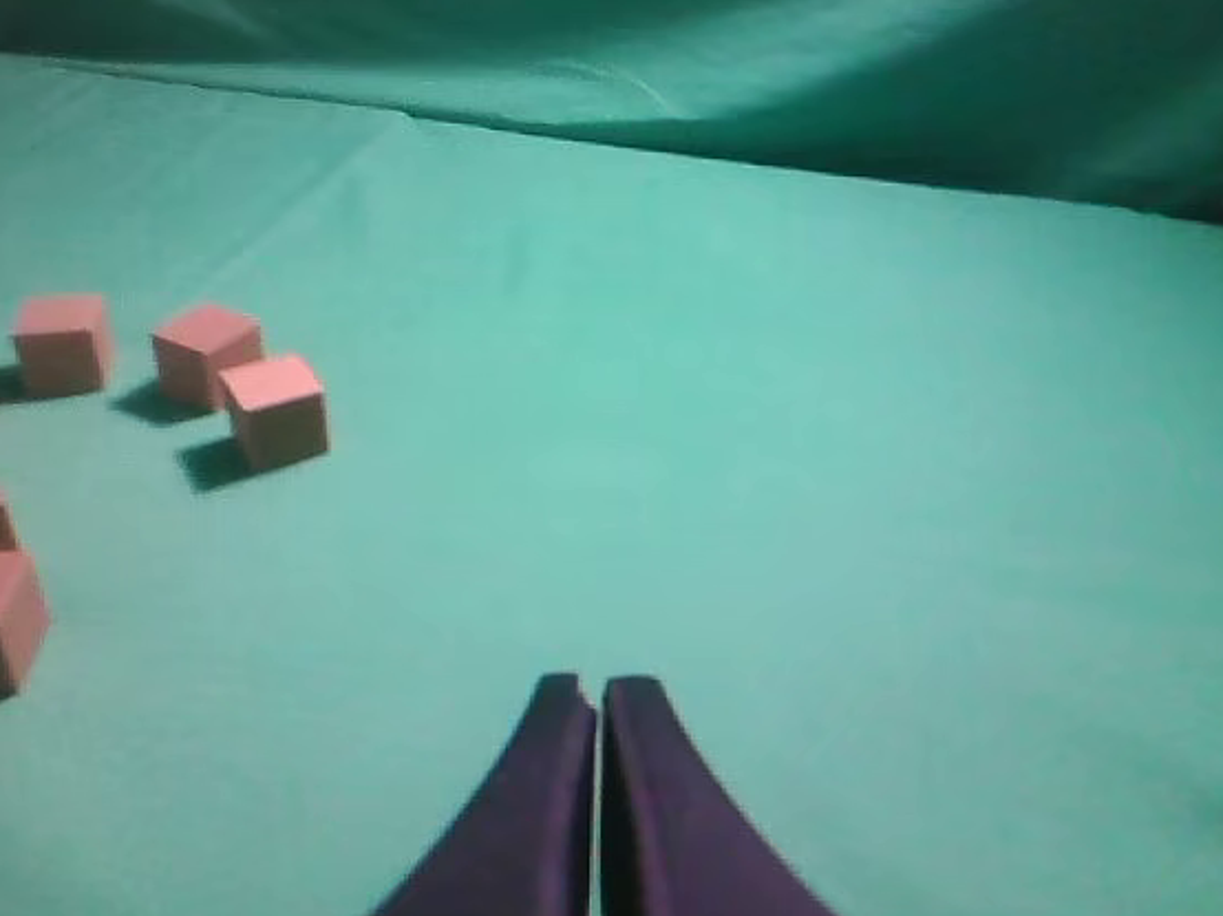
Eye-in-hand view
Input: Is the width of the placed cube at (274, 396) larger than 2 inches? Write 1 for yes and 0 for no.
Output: 0
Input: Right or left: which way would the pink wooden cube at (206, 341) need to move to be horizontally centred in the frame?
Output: right
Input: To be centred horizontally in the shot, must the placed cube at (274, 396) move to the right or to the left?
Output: right
